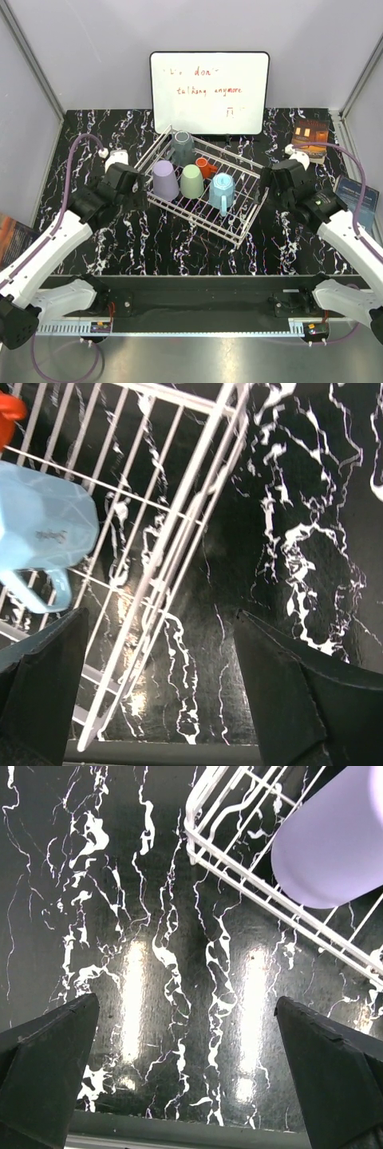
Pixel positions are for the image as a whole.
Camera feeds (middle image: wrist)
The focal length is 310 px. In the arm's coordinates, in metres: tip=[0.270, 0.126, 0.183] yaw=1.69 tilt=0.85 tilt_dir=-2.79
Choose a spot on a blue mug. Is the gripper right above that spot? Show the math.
Blue mug: at (0, 519)
Going straight down, the gripper lands at: (205, 589)
Gap right in the image ≈ -0.098 m
Gap up in the image ≈ 0.053 m
Image right, in the arm's axes = (cos(yaw), sin(yaw)) = (cos(1.69), sin(1.69)) = (-0.119, 0.993)
Image up, in the arm's axes = (-sin(yaw), cos(yaw)) = (-0.993, -0.119)
Move = gap right × image right + gap up × image up = -0.098 × (-0.119, 0.993) + 0.053 × (-0.993, -0.119) = (-0.041, -0.104) m
Goal = tip + move = (0.270, 0.126) + (-0.041, -0.104) = (0.229, 0.022) m
Length of the move = √((-0.041)² + (-0.104)²) = 0.112 m
Lined up (within 0.02 m)? 0.112 ≥ 0.02, so no
